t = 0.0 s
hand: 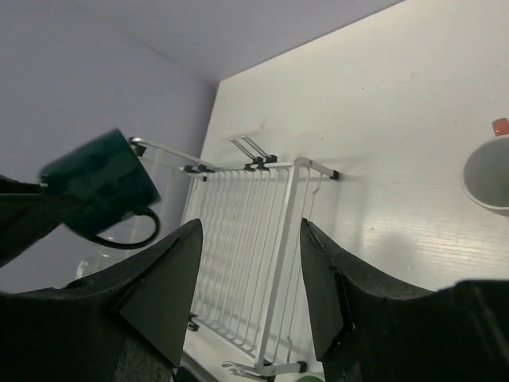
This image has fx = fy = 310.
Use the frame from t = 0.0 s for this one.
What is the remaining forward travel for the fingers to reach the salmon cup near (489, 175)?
About 130 millimetres.
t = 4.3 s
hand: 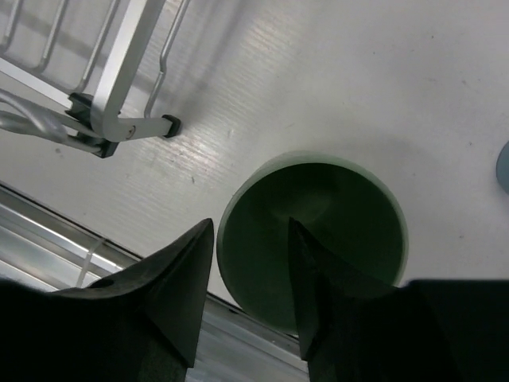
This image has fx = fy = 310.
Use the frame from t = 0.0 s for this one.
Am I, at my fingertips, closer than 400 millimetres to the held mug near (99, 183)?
Yes
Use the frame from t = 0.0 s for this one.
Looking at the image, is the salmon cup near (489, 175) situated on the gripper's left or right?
Pretty sure it's right.
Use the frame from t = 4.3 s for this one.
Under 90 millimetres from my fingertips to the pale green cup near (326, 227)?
Yes
